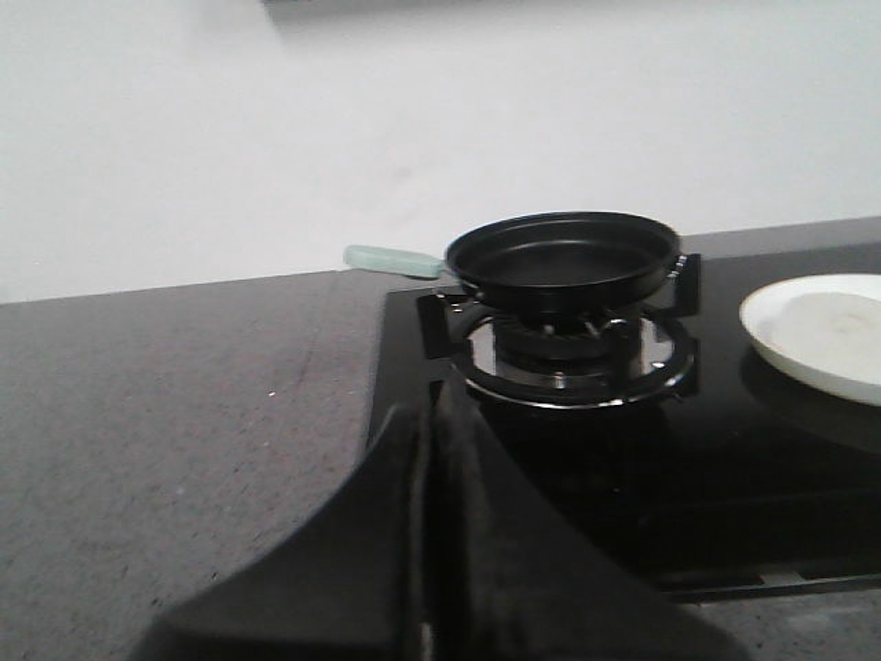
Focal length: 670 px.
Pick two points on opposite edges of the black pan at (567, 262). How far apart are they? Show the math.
Physical size ≈ 15.0 cm
Edges: (453, 272), (679, 253)
Size in the image = √((679 − 453)² + (272 − 253)²) = 227 px
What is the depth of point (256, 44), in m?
0.676
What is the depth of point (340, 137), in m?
0.716
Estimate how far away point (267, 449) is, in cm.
43.7
